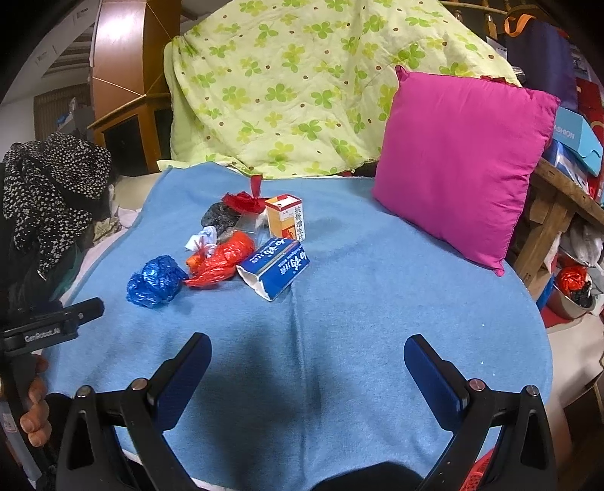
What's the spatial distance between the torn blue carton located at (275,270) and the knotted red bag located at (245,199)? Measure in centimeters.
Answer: 22.9
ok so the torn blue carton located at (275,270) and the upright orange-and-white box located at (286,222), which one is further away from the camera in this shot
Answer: upright orange-and-white box
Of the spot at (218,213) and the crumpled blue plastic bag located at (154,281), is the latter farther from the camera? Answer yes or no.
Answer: No
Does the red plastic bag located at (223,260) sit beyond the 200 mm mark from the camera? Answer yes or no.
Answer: Yes
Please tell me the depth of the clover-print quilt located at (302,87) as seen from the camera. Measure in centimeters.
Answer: 78.7
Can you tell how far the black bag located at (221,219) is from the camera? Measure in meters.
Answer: 0.434
